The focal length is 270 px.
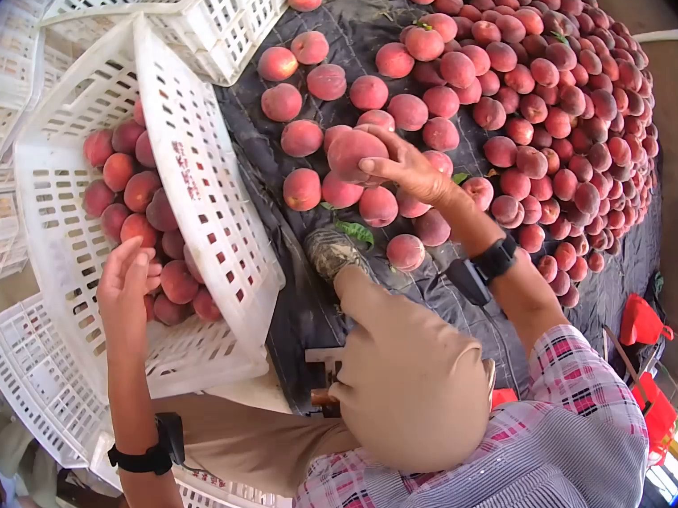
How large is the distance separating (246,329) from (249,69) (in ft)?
1.714

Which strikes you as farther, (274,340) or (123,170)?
(274,340)

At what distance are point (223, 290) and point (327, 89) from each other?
1.378 ft

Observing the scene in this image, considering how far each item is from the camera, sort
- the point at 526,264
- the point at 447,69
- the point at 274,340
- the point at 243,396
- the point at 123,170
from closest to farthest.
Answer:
1. the point at 526,264
2. the point at 123,170
3. the point at 447,69
4. the point at 274,340
5. the point at 243,396

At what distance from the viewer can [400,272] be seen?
0.594 metres

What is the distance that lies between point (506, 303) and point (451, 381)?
0.232m

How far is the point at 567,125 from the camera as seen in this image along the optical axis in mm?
442

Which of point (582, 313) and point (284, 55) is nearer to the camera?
point (284, 55)

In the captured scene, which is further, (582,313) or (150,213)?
(582,313)

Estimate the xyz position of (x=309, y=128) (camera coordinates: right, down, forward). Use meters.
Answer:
(-0.054, -0.234, 0.472)

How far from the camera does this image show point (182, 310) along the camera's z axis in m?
0.453

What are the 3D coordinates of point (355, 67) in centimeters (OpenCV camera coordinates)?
(3.8, -40.7, 49.6)

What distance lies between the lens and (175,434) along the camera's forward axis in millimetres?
232

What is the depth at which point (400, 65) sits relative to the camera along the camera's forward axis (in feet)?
1.491

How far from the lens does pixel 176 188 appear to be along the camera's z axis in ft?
0.794

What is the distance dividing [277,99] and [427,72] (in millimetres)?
320

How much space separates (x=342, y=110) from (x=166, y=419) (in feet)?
2.031

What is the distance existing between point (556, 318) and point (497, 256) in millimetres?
121

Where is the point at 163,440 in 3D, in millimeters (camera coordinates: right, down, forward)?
(-206, 221, 216)

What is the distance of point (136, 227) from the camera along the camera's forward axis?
381mm

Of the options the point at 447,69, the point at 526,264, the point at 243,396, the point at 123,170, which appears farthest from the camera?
the point at 243,396

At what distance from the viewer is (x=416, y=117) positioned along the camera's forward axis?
0.475 meters

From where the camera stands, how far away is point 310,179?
48.5 cm
